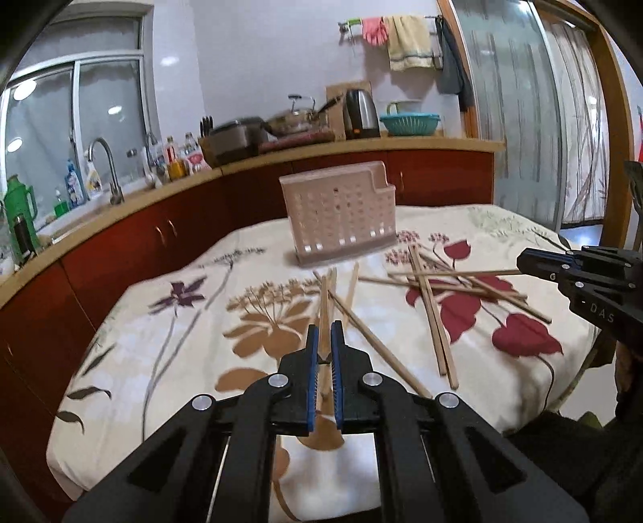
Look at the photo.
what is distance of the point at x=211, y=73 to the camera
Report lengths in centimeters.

About 123.4 cm

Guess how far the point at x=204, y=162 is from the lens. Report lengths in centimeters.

About 113.3 cm

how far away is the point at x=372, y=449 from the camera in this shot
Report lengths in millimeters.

About 148 mm

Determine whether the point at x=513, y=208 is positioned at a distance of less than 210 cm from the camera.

Yes

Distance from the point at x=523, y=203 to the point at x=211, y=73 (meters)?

About 2.405 m

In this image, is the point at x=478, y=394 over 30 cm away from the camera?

No

